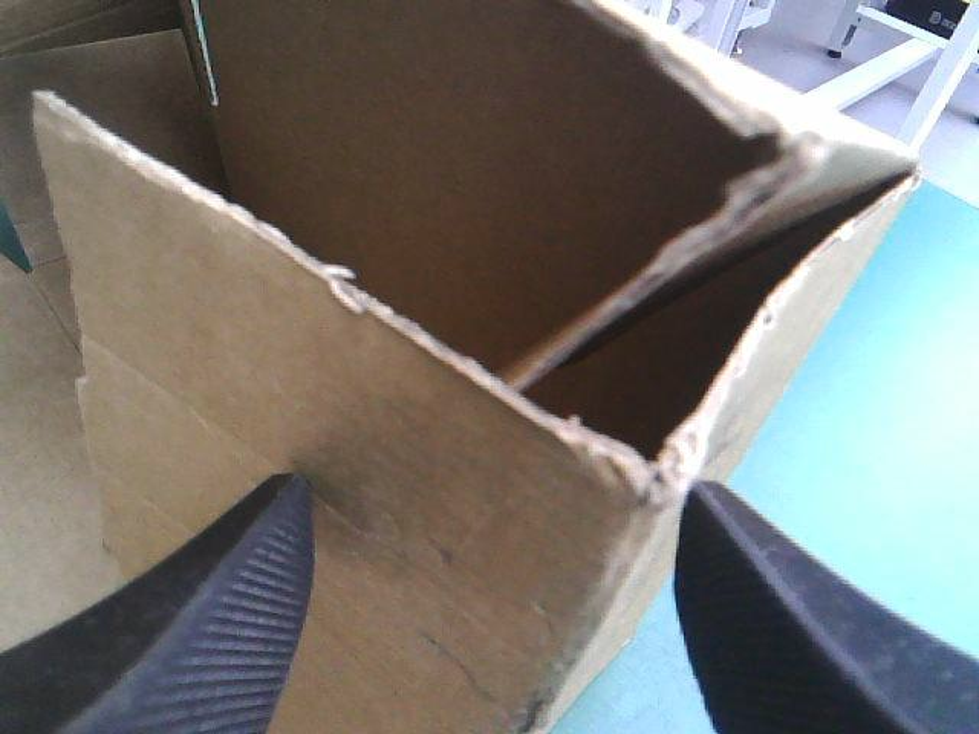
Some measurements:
(1) need to line up on the box at (x=456, y=427), how much each way
Use mm. Just the number. Positive means left and down.
Solution: [6, -24]
